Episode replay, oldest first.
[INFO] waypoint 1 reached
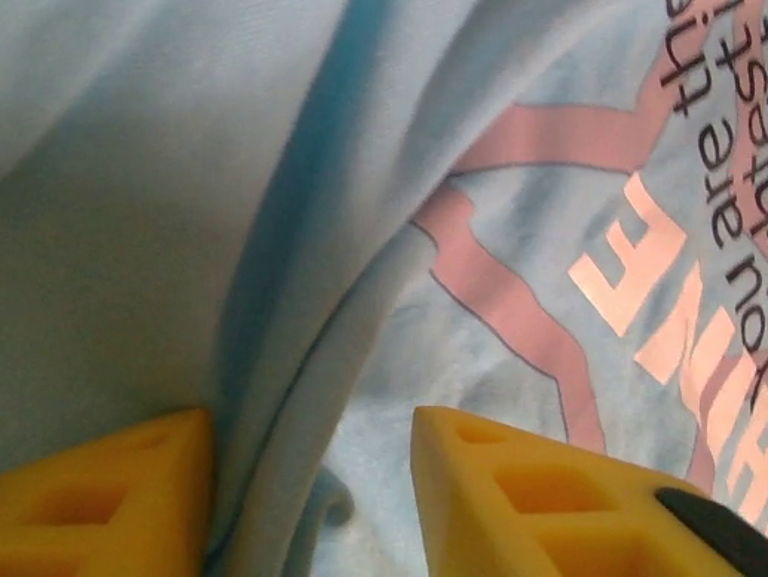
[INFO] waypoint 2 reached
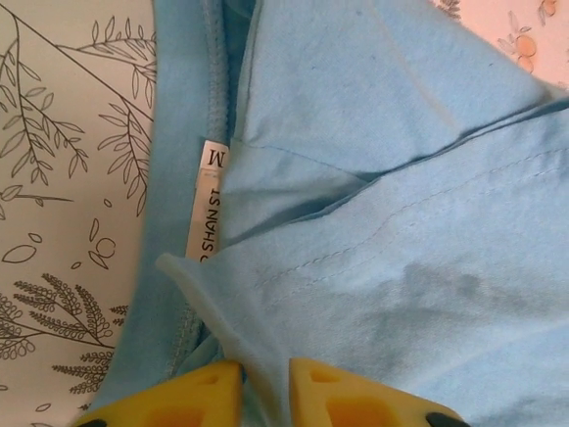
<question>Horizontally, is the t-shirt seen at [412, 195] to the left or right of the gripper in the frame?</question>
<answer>right</answer>
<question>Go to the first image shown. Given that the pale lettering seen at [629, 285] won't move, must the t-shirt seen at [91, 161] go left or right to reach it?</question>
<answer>right</answer>
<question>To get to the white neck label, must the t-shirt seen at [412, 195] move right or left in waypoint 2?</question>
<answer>left</answer>
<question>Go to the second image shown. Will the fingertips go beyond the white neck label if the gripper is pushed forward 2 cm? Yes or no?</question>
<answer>no</answer>
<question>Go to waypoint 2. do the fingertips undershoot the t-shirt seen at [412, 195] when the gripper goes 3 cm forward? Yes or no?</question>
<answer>yes</answer>
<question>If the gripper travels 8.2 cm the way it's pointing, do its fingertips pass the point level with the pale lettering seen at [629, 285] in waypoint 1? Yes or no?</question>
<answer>yes</answer>
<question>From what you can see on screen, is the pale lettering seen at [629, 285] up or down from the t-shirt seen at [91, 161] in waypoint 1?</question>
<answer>down</answer>
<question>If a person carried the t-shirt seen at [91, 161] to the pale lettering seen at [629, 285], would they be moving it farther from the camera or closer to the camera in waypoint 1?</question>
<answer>farther</answer>
